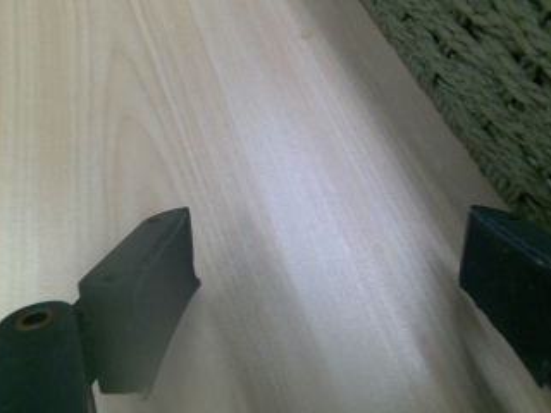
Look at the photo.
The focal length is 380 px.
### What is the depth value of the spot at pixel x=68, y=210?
12.8 cm

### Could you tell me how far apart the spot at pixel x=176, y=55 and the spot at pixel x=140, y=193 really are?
6.7 cm

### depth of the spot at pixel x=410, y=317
10.2 cm

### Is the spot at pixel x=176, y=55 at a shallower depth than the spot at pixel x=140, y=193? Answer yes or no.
No

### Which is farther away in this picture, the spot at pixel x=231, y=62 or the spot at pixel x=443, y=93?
The spot at pixel x=231, y=62

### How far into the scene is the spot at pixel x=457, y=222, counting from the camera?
11.4 cm

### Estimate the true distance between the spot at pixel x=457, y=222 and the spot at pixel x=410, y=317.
3.5 cm

